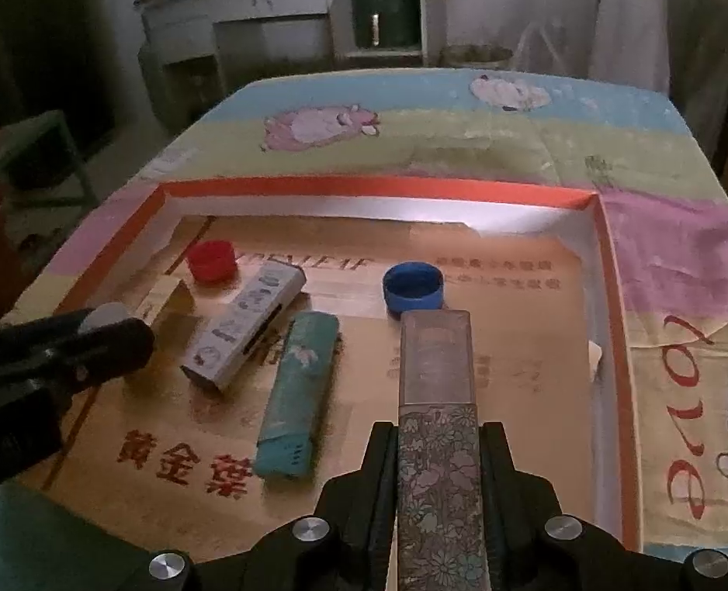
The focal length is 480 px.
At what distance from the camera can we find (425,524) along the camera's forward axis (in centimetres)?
9.5

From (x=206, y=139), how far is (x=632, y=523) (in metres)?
0.484

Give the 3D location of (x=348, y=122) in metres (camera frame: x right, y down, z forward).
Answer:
(-0.018, -0.162, 0.433)

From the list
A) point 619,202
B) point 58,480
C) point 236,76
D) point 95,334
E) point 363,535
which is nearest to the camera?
point 363,535

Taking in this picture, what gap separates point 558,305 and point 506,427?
75 mm

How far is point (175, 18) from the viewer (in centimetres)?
158.6

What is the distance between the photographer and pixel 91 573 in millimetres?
161

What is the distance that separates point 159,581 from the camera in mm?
61

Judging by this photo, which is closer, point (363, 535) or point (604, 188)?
point (363, 535)

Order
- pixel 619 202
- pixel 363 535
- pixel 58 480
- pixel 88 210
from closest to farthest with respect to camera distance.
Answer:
pixel 363 535, pixel 58 480, pixel 619 202, pixel 88 210

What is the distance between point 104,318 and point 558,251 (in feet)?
0.761

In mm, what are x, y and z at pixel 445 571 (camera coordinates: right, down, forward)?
(15, 58, 88)

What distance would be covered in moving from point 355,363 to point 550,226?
5.48 inches

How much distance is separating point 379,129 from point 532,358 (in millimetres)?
281

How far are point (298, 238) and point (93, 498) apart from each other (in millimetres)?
194

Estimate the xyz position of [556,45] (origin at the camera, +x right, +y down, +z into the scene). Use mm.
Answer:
(493, -690, 1097)

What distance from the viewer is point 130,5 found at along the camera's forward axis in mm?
2044

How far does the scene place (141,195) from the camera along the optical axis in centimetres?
39.3

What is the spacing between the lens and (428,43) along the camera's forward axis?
1496 mm

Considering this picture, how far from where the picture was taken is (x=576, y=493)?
159 millimetres

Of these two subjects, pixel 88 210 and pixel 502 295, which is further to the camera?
pixel 88 210

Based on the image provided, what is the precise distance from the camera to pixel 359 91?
0.499 metres

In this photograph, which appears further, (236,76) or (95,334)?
(236,76)
